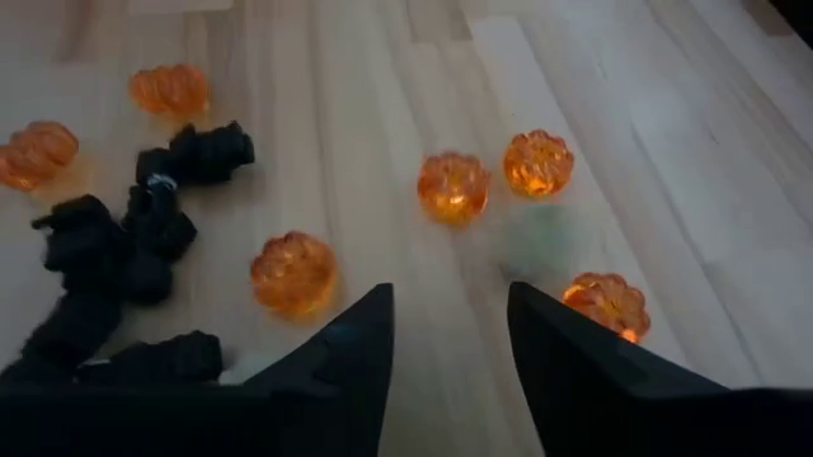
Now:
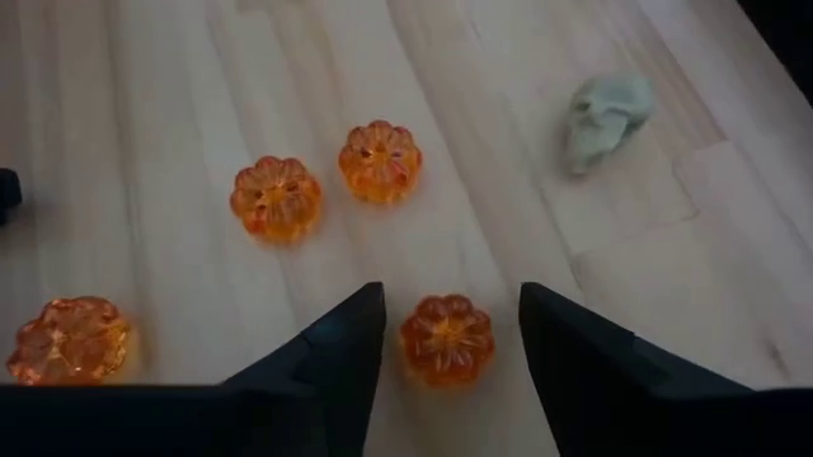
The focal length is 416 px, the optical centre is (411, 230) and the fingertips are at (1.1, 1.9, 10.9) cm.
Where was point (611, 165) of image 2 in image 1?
[730, 187]
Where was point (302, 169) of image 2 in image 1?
[478, 163]
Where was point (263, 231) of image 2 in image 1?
[442, 210]
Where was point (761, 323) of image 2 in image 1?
out of view
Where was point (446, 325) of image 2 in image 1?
[607, 300]
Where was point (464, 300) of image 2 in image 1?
[622, 280]
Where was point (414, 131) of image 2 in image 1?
[566, 141]
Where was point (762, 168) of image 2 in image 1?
out of view
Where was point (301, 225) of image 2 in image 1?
[475, 207]
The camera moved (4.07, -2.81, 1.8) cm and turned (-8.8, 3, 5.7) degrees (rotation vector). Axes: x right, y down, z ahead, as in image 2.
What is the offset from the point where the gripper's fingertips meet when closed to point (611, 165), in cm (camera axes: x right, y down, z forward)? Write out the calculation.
Match in image 1: (730, 187)
Lens distortion: small
Corrected for the turn = (730, 187) rotated by (8.8, -3, -5.7) degrees = (698, 93)
Disparity in x = 698 - 611 = 87 px
Pixels from centre = 698 - 411 = 287 px
Depth = (focal length × move right - pixels from centre × move ahead) / disparity = (416 × 4.07 - 287 × 1.8) / 87 = (1693.12 - 516.6) / 87 = 1176.52 / 87 = 13.5 cm
Right of the camera = (x - centre x) × depth / focal length = (611 - 411) × 13.5 / 416 = 6.5 cm
Down from the camera = (y - centre y) × depth / focal length = (165 - 230) × 13.5 / 416 = -2.1 cm
Offset = (right, down, depth) - fingertips = (6.5, -2.1, 13.5) - (1.1, 1.9, 10.9) = (5.4, -4.0, 2.6) cm
Would closing now pinch that exact spot? no
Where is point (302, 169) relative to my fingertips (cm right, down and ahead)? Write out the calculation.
Match in image 1: (478, 163)
Lens distortion: small
Corrected for the turn = (478, 163) rotated by (8.8, -3, -5.7) degrees = (448, 90)
Disparity in x = 448 - 302 = 146 px
Pixels from centre = 448 - 411 = 37 px
Depth = (focal length × move right - pixels from centre × move ahead) / disparity = (416 × 4.07 - 37 × 1.8) / 146 = (1693.12 - 66.6) / 146 = 1626.52 / 146 = 11.1 cm
Right of the camera = (x - centre x) × depth / focal length = (302 - 411) × 11.1 / 416 = -2.9 cm
Down from the camera = (y - centre y) × depth / focal length = (169 - 230) × 11.1 / 416 = -1.6 cm
Offset = (right, down, depth) - fingertips = (-2.9, -1.6, 11.1) - (1.1, 1.9, 10.9) = (-4.0, -3.5, 0.2) cm
Would closing now pinch that exact spot? no
